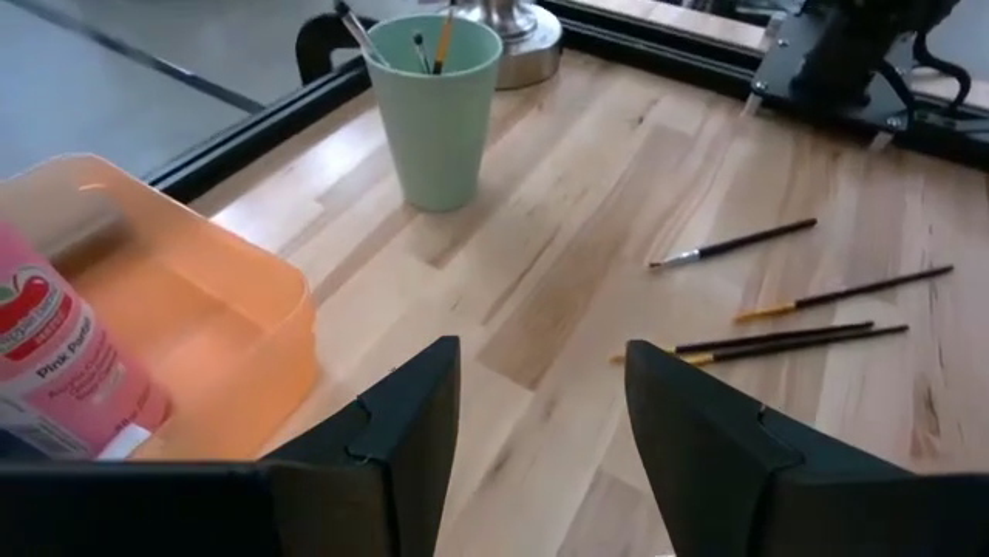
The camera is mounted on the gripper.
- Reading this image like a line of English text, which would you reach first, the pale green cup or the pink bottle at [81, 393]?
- The pink bottle.
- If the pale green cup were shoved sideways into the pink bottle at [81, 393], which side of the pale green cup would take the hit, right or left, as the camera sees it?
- Left.
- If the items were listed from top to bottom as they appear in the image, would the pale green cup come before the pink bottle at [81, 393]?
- Yes.
